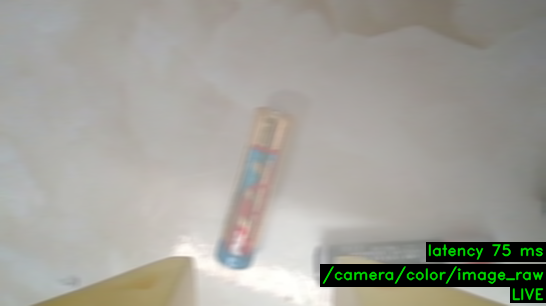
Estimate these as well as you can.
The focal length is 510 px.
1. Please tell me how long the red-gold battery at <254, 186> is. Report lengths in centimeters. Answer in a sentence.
The real-world length of the red-gold battery at <254, 186> comes to approximately 4.3 cm.
